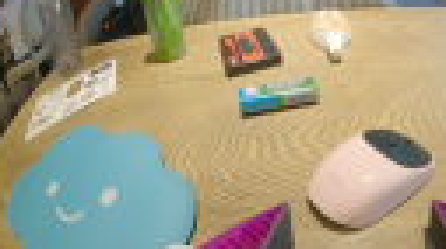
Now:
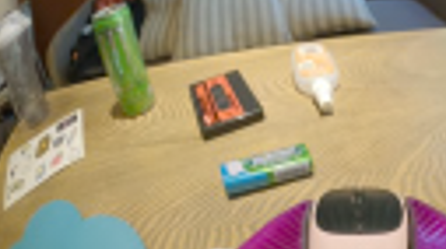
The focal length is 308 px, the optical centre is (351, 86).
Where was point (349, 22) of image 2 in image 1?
[371, 2]
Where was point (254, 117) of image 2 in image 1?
[273, 60]
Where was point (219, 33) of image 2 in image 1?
[249, 8]
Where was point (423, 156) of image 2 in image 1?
[415, 97]
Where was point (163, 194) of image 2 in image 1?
[185, 115]
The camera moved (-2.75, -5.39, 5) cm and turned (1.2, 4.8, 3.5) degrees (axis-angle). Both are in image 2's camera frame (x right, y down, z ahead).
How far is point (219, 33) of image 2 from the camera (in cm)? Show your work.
In image 1: (249, 8)
Lens distortion: too large to triangulate
Depth: about 101.1 cm
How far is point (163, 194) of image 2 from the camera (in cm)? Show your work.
In image 1: (185, 115)
Lens distortion: too large to triangulate
Depth: about 24.3 cm
